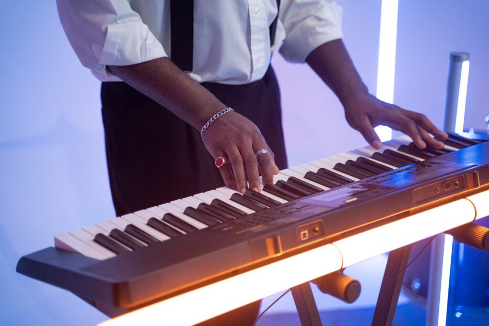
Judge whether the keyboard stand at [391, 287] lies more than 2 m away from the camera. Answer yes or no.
No.

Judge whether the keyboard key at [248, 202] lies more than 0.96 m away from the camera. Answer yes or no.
Yes.

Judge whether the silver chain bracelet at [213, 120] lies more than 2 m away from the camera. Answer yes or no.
No.

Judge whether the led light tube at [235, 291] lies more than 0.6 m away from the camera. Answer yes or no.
Yes.

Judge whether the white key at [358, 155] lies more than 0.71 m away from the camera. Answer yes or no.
Yes.

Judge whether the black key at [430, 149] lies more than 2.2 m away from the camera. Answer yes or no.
No.

